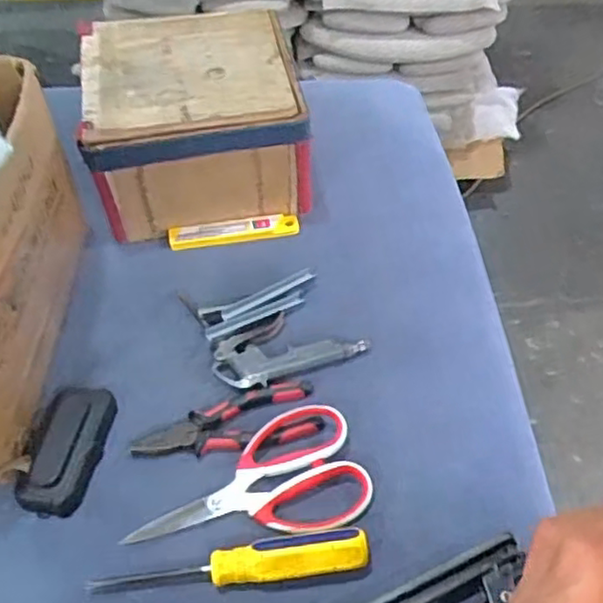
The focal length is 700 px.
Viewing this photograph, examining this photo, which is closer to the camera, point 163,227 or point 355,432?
point 355,432

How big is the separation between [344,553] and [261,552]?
0.059m

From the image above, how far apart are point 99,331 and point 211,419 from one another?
14.7 cm

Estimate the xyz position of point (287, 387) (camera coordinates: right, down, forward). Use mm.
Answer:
(-12, 75, 607)

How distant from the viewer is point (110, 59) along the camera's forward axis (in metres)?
0.728

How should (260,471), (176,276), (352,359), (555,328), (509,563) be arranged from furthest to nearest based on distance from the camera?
(555,328)
(176,276)
(352,359)
(260,471)
(509,563)

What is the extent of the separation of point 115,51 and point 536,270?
124.2 cm

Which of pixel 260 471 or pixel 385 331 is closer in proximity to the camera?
pixel 260 471

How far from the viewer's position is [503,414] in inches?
23.90

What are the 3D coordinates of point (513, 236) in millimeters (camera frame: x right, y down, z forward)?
(546, -166, 1778)

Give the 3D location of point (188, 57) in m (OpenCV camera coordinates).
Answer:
(-0.117, -0.252, 0.730)

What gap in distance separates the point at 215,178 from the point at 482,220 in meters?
1.241

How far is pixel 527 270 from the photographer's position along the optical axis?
1.701 m

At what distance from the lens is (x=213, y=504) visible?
54.2 cm

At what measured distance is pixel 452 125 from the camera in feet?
5.863

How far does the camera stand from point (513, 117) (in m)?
2.020

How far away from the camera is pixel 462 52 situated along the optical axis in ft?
5.243

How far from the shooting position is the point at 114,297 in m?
0.685

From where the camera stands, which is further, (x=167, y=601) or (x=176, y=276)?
(x=176, y=276)

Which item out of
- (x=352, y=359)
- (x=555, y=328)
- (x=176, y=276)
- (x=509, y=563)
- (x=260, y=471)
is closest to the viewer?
(x=509, y=563)

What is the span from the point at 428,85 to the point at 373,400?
123.8 cm

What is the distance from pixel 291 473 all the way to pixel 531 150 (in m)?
1.661

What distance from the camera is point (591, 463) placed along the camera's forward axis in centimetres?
137.9
